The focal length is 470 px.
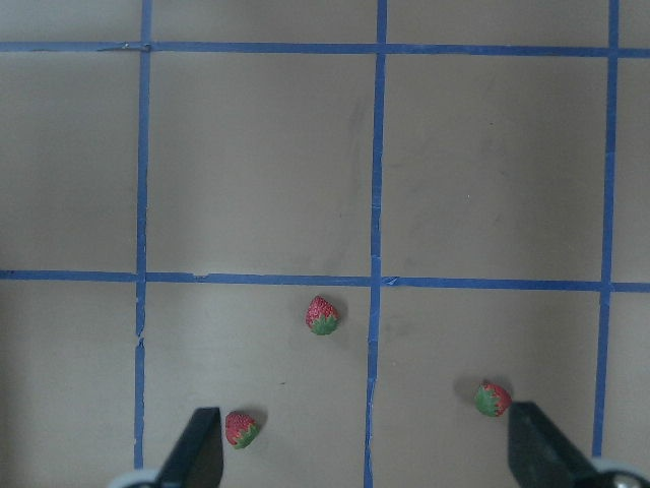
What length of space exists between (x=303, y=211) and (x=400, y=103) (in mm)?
147

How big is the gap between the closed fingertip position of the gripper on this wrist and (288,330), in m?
0.332

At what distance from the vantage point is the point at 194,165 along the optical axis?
0.482 meters

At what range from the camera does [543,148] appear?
1.556 feet

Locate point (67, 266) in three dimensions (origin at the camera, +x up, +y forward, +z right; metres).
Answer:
(-0.022, 0.488, -0.268)

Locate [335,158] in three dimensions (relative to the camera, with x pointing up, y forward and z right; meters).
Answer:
(0.089, 0.479, 0.009)

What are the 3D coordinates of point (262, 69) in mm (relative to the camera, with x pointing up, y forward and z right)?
(178, 477, -65)

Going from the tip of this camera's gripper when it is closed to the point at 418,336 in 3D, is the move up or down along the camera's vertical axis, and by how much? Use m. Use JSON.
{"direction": "down", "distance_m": 0.035}

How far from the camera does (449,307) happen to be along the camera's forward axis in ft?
1.584

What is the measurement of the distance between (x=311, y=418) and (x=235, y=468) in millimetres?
96

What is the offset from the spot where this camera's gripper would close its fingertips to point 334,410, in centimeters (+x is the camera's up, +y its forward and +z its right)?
(-11.3, 32.8, -0.4)

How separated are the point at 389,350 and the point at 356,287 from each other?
73 millimetres

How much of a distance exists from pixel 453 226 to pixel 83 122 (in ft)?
1.288

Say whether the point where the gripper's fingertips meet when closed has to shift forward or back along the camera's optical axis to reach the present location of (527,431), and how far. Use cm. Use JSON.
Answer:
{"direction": "back", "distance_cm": 2.9}

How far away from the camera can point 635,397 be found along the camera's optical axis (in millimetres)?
481

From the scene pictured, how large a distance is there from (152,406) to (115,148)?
26.9 centimetres

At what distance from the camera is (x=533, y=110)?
0.473 meters

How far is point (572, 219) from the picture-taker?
1.563ft

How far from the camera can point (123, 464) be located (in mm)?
494

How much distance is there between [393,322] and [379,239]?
8.7 cm

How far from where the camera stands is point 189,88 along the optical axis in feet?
1.572

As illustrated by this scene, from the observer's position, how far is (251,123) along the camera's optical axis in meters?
0.479
